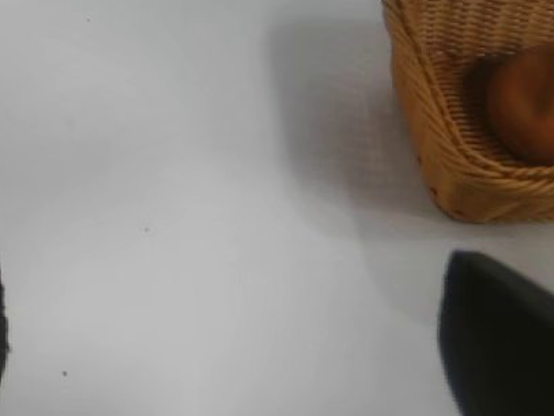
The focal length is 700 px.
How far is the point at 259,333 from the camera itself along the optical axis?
15.74 inches

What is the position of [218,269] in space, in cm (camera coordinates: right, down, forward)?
(-3.5, 3.7, 41.9)

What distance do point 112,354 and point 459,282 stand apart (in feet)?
0.96

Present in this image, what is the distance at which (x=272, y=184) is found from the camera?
1.510 ft

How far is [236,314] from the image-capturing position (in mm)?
404

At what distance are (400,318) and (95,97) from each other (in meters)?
0.25

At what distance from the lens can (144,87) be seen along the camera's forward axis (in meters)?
0.49

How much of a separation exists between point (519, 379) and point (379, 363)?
306 millimetres

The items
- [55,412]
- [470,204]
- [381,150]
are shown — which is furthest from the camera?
[381,150]

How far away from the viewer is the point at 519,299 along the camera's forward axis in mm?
103

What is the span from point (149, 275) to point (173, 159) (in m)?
0.09

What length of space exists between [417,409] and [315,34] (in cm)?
29.5

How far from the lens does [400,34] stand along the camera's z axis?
1.444 ft

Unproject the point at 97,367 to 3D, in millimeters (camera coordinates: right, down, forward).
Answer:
(-95, 84, 375)

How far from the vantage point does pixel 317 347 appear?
1.314 ft

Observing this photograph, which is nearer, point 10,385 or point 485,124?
point 10,385

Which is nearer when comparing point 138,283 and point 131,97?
point 138,283

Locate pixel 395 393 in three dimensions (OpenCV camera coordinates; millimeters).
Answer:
(63, 99, 393)

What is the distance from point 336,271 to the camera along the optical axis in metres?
0.43

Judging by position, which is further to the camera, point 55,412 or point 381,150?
point 381,150

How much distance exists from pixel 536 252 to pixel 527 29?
0.18m

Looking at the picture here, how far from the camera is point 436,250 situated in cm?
45.0

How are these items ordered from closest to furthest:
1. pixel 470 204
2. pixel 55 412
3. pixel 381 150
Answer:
pixel 55 412 → pixel 470 204 → pixel 381 150
